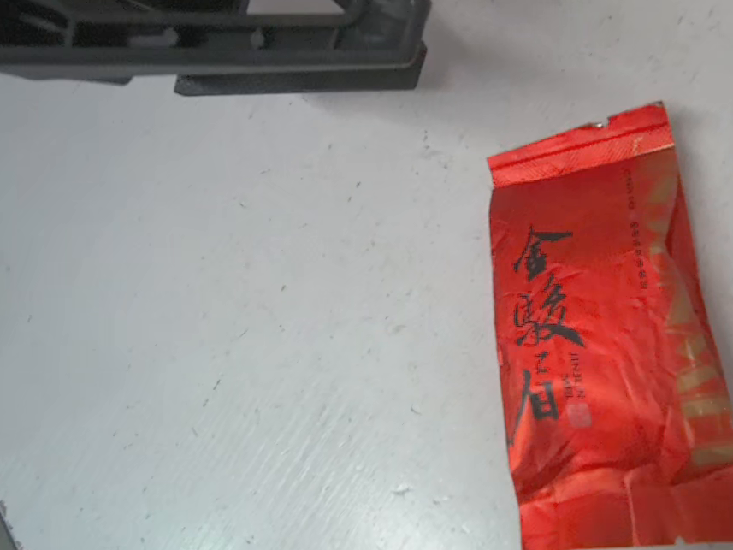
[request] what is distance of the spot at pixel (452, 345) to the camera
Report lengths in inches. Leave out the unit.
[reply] 6.8
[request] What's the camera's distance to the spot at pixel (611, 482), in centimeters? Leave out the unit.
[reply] 12.7
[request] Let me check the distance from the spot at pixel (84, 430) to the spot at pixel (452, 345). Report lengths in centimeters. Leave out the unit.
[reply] 16.0
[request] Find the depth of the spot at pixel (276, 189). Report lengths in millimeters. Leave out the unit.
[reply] 230
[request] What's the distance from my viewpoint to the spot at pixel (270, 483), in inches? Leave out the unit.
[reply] 7.7
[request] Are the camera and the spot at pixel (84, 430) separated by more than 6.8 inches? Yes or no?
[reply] Yes.
